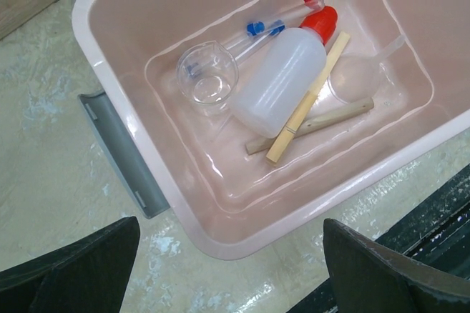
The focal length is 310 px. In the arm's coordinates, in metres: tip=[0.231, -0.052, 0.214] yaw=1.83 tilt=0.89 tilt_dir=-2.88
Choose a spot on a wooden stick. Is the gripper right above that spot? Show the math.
Wooden stick: pixel (288, 132)
Going straight down, the gripper lands at: (238, 203)
Offset right in the picture ≈ 0.052 m
Offset up in the picture ≈ 0.076 m
Picture right, in the arm's axes = (cos(yaw), sin(yaw)) = (cos(1.83), sin(1.83)) = (-0.256, 0.967)
Picture up, in the arm's axes = (-sin(yaw), cos(yaw)) = (-0.967, -0.256)
Move = offset right × picture right + offset up × picture up = 0.052 × (-0.256, 0.967) + 0.076 × (-0.967, -0.256) = (-0.087, 0.031) m
Goal = tip + move = (0.231, -0.052) + (-0.087, 0.031) = (0.144, -0.021) m
Length of the move = √((-0.087)² + 0.031²) = 0.092 m
Lined up (within 0.02 m)? 0.092 ≥ 0.02, so no
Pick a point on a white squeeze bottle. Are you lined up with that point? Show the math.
White squeeze bottle: pixel (265, 103)
Going straight down, the gripper lands at: (238, 203)
Offset right in the picture ≈ 0.027 m
Offset up in the picture ≈ 0.101 m
Picture right, in the arm's axes = (cos(yaw), sin(yaw)) = (cos(1.83), sin(1.83)) = (-0.256, 0.967)
Picture up, in the arm's axes = (-sin(yaw), cos(yaw)) = (-0.967, -0.256)
Move = offset right × picture right + offset up × picture up = 0.027 × (-0.256, 0.967) + 0.101 × (-0.967, -0.256) = (-0.105, 0.000) m
Goal = tip + move = (0.231, -0.052) + (-0.105, 0.000) = (0.126, -0.052) m
Length of the move = √((-0.105)² + 0.000²) = 0.105 m
Lined up (within 0.02 m)? 0.105 ≥ 0.02, so no
